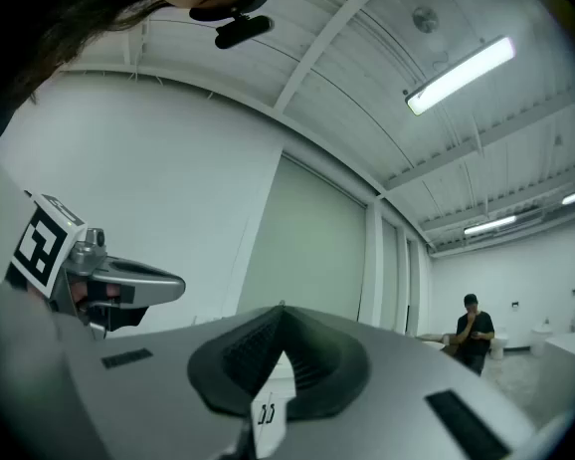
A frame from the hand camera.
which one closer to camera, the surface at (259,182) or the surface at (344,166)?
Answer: Closer: the surface at (259,182)
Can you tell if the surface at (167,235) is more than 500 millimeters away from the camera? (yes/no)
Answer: yes
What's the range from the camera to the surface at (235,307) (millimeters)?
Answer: Around 900 millimeters.
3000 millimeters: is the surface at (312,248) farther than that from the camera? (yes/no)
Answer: no
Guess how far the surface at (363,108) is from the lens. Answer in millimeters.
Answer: Roughly 1209 millimeters.
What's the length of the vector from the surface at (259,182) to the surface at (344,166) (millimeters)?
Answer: Just about 1273 millimeters.
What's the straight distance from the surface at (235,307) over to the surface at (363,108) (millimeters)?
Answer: Straight line: 2128 millimeters.
